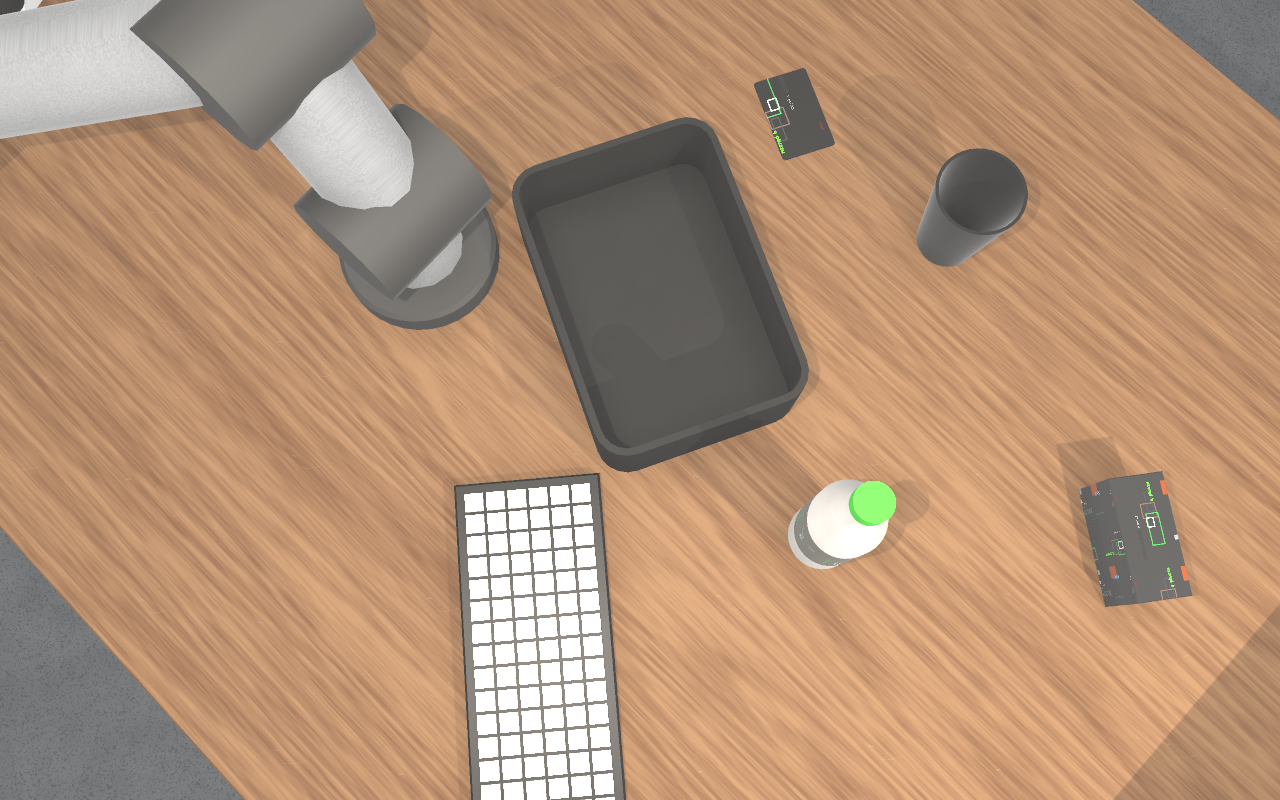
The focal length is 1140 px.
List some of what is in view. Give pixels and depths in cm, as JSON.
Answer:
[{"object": "cup", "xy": [973, 203], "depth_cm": 105.4}, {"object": "box", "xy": [1134, 540], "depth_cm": 95.6}]

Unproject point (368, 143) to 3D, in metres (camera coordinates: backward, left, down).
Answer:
(-0.848, 0.202, -0.191)

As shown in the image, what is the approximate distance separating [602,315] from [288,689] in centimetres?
43.2

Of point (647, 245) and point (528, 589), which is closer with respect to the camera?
point (528, 589)

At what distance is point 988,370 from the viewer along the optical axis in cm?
105.6

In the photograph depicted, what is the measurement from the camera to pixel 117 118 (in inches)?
32.49

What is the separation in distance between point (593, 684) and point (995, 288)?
20.48 inches

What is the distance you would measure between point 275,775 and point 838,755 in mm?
482

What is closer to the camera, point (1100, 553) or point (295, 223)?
point (1100, 553)

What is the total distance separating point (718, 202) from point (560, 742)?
0.506m

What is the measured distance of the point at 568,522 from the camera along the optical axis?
1006 millimetres

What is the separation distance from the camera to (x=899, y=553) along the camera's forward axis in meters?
1.019

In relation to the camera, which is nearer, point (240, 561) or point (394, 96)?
point (240, 561)

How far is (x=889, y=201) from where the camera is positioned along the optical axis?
3.580ft

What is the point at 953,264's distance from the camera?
3.508 ft

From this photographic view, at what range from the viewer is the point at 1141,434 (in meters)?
1.043

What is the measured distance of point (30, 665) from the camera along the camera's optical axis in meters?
1.845

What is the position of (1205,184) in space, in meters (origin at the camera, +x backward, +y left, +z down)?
(-1.097, -0.544, -0.207)
